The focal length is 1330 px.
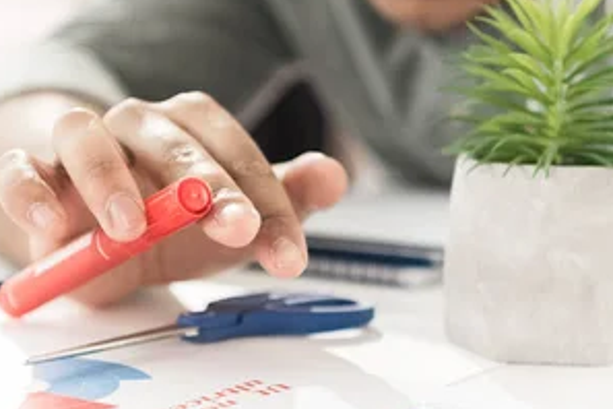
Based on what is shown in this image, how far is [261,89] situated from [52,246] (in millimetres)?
673

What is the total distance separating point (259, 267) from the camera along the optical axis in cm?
86

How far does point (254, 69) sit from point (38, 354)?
0.75 metres

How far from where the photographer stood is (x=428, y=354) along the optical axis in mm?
647

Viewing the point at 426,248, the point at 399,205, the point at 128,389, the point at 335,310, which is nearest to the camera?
the point at 128,389

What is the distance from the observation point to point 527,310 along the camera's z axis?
628 millimetres

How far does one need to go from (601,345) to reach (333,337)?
0.45ft

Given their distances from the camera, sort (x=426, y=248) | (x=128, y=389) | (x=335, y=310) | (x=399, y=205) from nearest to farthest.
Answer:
(x=128, y=389)
(x=335, y=310)
(x=426, y=248)
(x=399, y=205)

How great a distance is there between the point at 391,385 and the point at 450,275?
0.29 ft

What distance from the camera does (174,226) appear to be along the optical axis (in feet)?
2.06

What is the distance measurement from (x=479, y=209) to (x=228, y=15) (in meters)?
0.73

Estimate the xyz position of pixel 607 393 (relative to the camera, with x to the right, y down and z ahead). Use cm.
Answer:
(13, 8, 58)

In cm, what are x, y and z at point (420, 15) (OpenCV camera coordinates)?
(9, -15, 107)

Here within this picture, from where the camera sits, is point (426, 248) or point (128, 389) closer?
point (128, 389)

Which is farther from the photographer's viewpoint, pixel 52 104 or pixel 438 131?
pixel 438 131

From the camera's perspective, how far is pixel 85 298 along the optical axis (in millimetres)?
740

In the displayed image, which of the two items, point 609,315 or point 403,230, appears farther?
point 403,230

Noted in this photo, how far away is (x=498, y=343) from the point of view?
25.0 inches

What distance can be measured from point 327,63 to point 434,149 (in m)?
0.15

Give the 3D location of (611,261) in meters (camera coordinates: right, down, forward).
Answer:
(0.14, 0.03, 0.62)

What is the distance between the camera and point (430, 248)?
2.79 feet

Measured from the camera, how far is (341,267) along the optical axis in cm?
84

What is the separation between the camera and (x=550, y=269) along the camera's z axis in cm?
62
